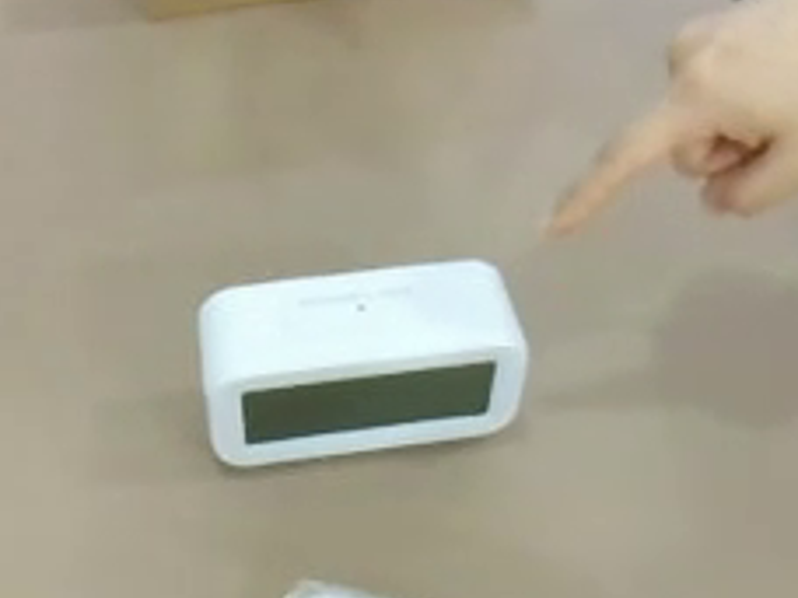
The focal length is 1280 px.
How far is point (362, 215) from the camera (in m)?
0.650
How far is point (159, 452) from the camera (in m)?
0.571
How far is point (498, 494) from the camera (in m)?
0.563
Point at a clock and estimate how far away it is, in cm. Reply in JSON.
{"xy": [386, 358], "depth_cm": 51.7}
